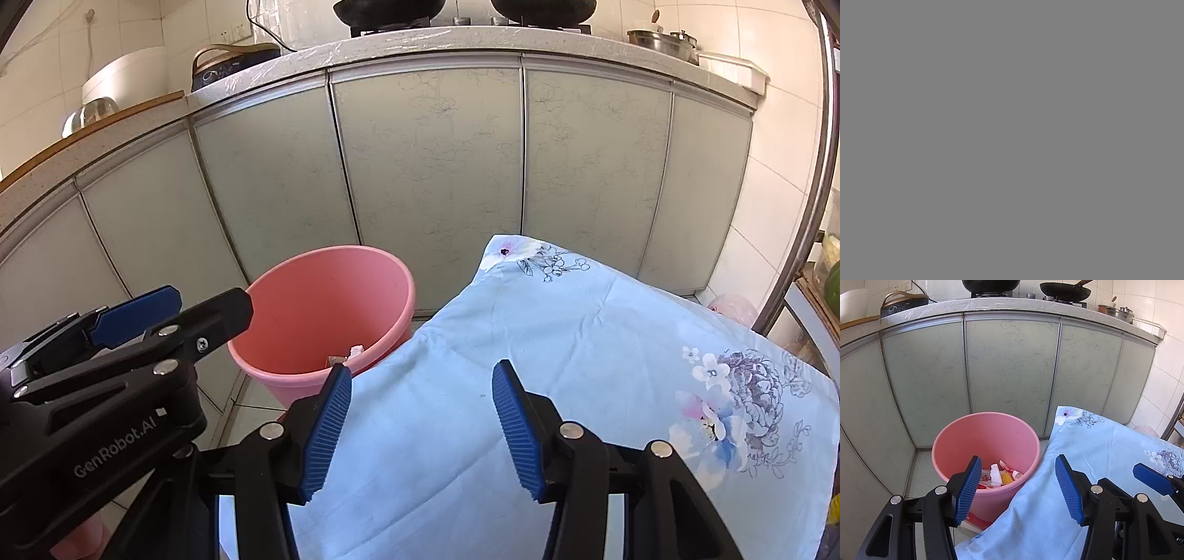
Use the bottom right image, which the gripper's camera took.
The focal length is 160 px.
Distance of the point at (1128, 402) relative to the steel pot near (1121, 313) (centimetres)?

61.5 cm

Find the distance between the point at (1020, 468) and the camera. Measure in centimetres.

43.0 cm

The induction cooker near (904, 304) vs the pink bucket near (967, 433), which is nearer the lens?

The pink bucket

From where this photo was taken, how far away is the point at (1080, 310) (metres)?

0.536 m

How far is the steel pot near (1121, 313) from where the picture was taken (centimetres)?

63.7 cm

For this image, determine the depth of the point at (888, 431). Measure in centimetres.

58.0 cm

